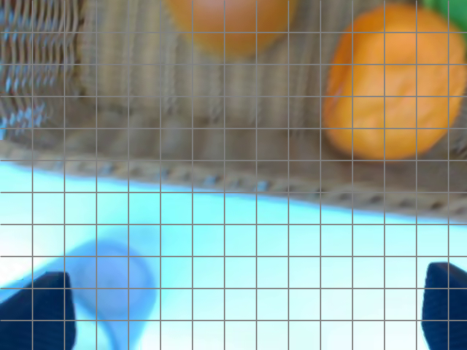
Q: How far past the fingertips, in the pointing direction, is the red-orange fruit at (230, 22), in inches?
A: About 4.5 in.
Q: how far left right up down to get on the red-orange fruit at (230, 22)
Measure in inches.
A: 0.2 in left; 2.5 in up.
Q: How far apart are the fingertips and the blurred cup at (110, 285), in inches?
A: About 7.1 in.
